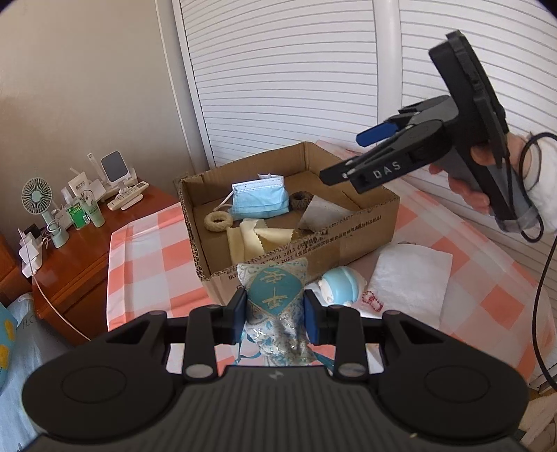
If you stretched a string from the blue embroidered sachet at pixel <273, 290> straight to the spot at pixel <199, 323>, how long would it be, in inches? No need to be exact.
2

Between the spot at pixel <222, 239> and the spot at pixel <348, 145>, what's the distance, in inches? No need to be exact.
16

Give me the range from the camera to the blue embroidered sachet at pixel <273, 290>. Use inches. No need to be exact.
5

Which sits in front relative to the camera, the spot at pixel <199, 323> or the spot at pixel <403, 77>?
spot at pixel <199, 323>

